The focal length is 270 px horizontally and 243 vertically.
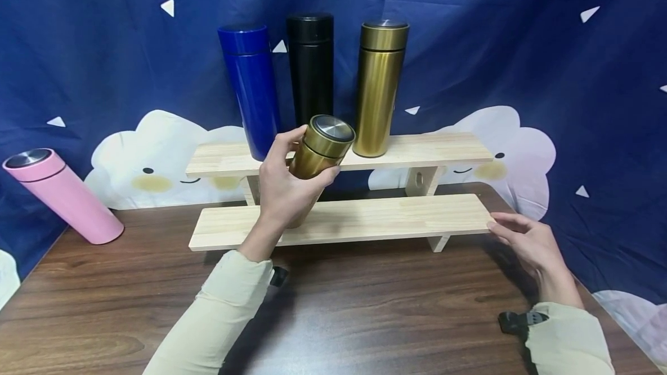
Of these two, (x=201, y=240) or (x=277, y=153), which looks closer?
(x=277, y=153)

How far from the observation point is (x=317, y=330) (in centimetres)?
42.2

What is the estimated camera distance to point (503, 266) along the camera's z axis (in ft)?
1.696

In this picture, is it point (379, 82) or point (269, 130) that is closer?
point (379, 82)

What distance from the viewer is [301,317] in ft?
1.434

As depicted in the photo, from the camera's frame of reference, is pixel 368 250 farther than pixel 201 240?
Yes

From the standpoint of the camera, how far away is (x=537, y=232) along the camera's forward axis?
43.4 cm

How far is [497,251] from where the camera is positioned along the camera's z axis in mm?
541

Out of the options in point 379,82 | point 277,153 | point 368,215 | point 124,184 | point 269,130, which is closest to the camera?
point 277,153

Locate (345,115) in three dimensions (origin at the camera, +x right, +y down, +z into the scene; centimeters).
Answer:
(2.2, -14.6, 49.4)

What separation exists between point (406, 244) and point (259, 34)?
0.473 metres

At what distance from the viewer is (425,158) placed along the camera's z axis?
49.6cm

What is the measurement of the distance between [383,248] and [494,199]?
1.059 feet

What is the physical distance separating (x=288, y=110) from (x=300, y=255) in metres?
0.319

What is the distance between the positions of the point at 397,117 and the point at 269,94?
24.4 centimetres

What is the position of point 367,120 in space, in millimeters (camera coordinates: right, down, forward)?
(56, -124, 456)

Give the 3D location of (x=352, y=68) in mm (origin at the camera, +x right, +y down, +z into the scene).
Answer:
(32, -222, 456)

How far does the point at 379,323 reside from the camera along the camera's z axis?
431 millimetres

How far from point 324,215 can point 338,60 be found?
0.300 m

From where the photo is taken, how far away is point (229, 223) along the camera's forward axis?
51.4cm

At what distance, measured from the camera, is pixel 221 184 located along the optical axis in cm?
62.3

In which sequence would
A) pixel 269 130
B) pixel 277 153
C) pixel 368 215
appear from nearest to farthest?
pixel 277 153
pixel 269 130
pixel 368 215

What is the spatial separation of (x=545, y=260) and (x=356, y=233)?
28.4 cm
